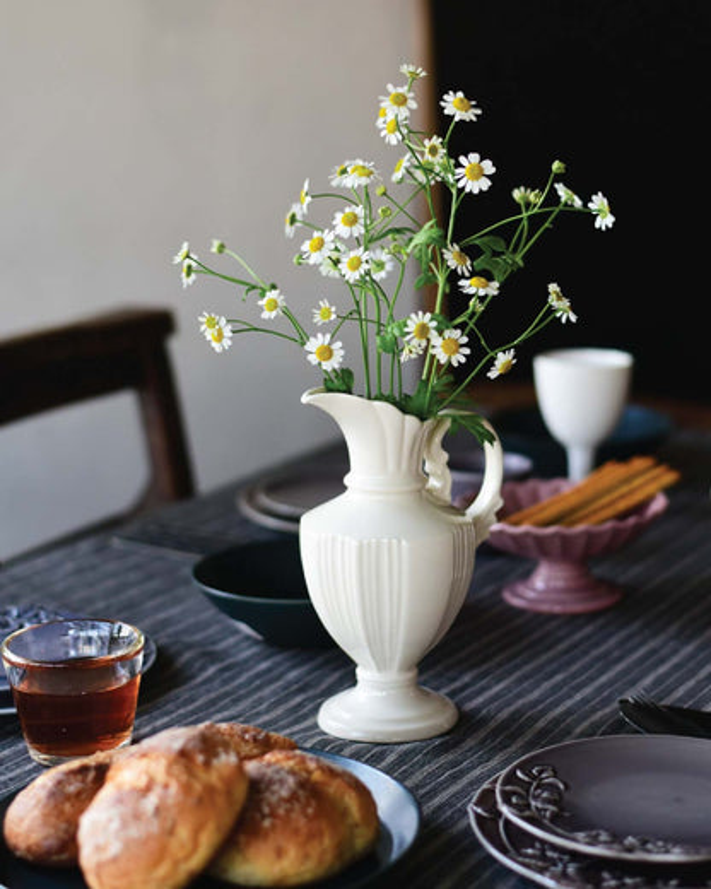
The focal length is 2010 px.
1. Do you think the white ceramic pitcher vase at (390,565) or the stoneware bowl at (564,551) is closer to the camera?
That would be the white ceramic pitcher vase.
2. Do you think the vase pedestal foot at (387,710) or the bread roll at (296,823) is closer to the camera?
That would be the bread roll.
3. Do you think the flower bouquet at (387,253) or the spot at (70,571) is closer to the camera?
That would be the flower bouquet at (387,253).
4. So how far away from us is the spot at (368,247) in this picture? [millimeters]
About 1192 mm.
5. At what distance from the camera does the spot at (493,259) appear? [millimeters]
I'd say 1221 mm.
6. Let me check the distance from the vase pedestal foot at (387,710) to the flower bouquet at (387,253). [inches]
I get 11.2 in.
